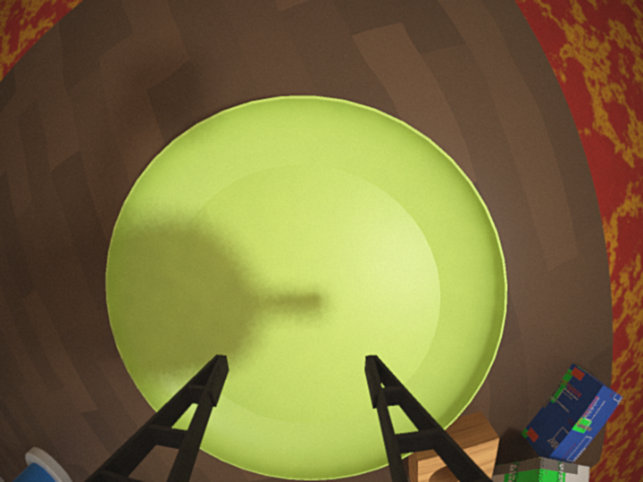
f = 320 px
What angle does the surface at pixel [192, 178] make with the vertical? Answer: 64°
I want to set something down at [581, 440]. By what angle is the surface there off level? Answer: 0°
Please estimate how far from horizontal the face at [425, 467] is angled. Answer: 0°
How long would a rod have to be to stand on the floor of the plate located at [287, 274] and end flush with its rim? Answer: 3.2 cm
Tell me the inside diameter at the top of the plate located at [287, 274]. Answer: 26.9 cm
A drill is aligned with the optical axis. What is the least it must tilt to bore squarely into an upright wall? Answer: 83°
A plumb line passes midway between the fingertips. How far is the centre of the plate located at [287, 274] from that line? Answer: 0.4 cm
